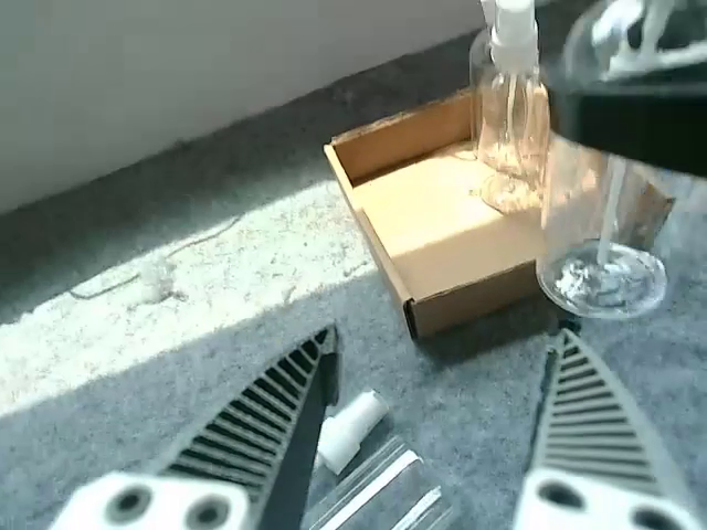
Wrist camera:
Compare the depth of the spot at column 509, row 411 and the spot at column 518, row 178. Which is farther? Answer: When the spot at column 509, row 411 and the spot at column 518, row 178 are compared by camera distance, the farther is the spot at column 518, row 178.
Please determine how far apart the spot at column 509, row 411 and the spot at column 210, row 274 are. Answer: As the crow flies, the spot at column 509, row 411 to the spot at column 210, row 274 is 21.4 centimeters.
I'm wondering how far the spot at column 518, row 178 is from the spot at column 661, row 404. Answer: The distance separating the spot at column 661, row 404 and the spot at column 518, row 178 is roughly 16.6 centimeters.
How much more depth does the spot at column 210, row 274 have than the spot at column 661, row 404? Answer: Along the optical axis, the spot at column 210, row 274 is offset behind the spot at column 661, row 404 by 11.6 centimeters.
